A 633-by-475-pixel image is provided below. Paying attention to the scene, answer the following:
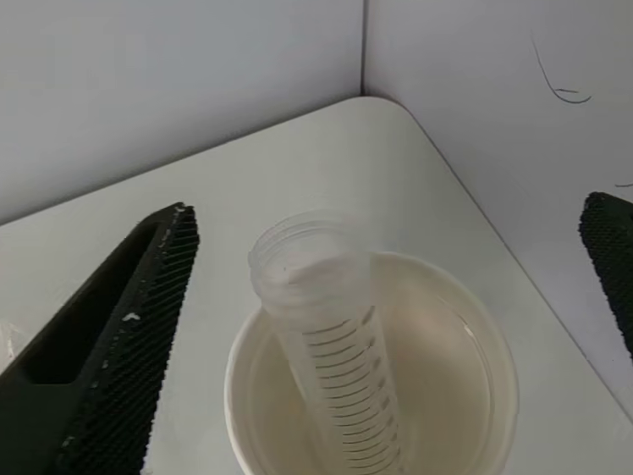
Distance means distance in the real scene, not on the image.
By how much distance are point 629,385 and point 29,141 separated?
0.29 metres

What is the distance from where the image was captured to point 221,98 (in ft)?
0.98

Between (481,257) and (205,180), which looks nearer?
(481,257)

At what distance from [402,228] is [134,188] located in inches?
5.59

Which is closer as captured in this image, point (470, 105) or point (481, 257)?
point (470, 105)

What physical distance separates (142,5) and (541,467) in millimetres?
255

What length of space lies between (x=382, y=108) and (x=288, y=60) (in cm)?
6.0

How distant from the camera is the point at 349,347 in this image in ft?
0.54

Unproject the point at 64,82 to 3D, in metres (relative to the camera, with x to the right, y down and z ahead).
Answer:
(-0.113, -0.070, 0.254)

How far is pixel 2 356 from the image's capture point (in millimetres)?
247

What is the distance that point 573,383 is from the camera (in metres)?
0.23

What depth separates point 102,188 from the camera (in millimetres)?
299

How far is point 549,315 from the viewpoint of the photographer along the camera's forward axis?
0.812ft

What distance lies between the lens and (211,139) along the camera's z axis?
0.32 meters

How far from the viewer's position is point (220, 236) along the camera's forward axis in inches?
10.95

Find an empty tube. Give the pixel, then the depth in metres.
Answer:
(330, 332), 0.161 metres

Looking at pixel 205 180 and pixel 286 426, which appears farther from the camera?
pixel 205 180

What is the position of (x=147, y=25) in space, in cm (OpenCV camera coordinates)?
(-7.5, -9.4, 24.9)
